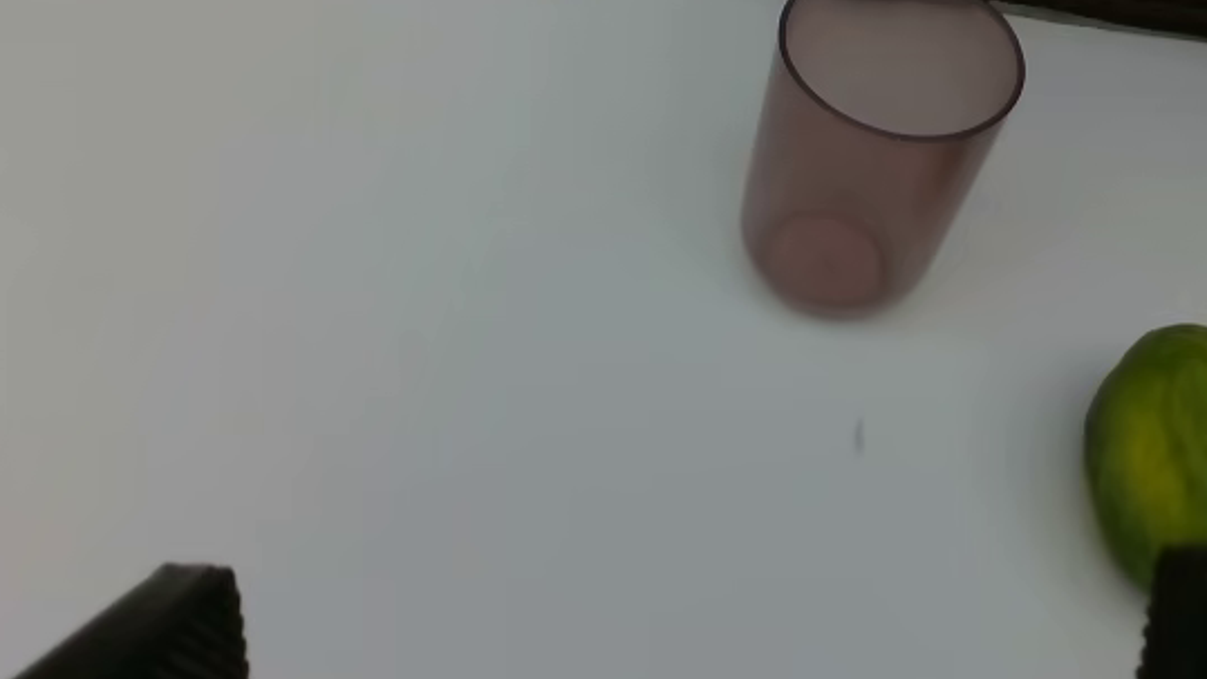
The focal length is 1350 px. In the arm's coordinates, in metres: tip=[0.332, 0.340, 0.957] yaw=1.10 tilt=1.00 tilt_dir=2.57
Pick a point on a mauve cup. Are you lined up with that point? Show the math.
Mauve cup: pixel (896, 81)
Where the gripper would land if lowered vertically: below the image
Offset right in the image ≈ 0.095 m
Offset up in the image ≈ 0.227 m
Image right, in the arm's axes = (cos(yaw), sin(yaw)) = (cos(1.10), sin(1.10)) = (0.454, 0.891)
Image up, in the arm's axes = (-sin(yaw), cos(yaw)) = (-0.891, 0.454)
Move = offset right · image right + offset up · image up = 0.095 · (0.454, 0.891) + 0.227 · (-0.891, 0.454) = (-0.159, 0.188) m
Goal = tip + move = (0.332, 0.340) + (-0.159, 0.188) = (0.173, 0.528) m
Distance to move = √((-0.159)² + 0.188²) = 0.246 m
Lined up (within 0.02 m)? 0.246 ≥ 0.02, so no
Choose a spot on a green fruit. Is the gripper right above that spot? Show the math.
Green fruit: pixel (1203, 429)
Where the gripper would land if lowered vertically: below the image
Offset right in the image ≈ 0.170 m
Offset up in the image ≈ 0.121 m
Image right, in the arm's axes = (cos(yaw), sin(yaw)) = (cos(1.10), sin(1.10)) = (0.454, 0.891)
Image up, in the arm's axes = (-sin(yaw), cos(yaw)) = (-0.891, 0.454)
Move = offset right · image right + offset up · image up = 0.170 · (0.454, 0.891) + 0.121 · (-0.891, 0.454) = (-0.031, 0.206) m
Goal = tip + move = (0.332, 0.340) + (-0.031, 0.206) = (0.301, 0.546) m
Distance to move = √((-0.031)² + 0.206²) = 0.208 m
Lined up (within 0.02 m)? 0.208 ≥ 0.02, so no
